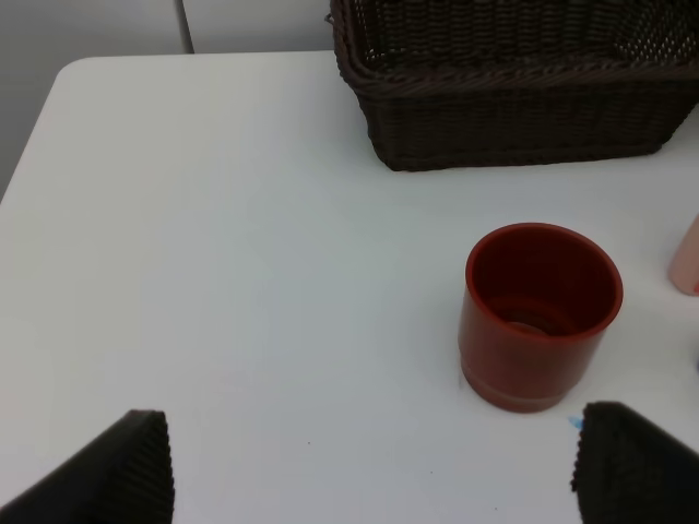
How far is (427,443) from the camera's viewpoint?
406mm

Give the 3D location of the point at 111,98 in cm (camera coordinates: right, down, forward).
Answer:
(-22.4, -15.4, 61.4)

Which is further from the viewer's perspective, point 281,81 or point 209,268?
point 281,81

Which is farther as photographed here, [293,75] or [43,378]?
[293,75]

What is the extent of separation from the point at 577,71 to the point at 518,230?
15.4 cm

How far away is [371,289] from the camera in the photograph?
1.571ft

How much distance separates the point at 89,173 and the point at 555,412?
0.406 m

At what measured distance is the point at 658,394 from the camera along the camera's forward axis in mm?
433

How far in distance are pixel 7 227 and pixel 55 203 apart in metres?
0.039

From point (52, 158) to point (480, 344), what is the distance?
0.395 metres

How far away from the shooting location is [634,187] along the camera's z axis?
0.556 metres

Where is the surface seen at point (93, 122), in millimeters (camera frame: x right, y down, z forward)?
(-232, -127, 592)

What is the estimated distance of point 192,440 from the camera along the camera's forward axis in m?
0.402

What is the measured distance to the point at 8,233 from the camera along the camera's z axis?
1.654ft

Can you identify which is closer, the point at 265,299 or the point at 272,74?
the point at 265,299

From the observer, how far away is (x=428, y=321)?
0.462 meters

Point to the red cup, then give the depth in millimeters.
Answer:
[542,310], 441 millimeters

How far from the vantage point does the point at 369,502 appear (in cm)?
38.2
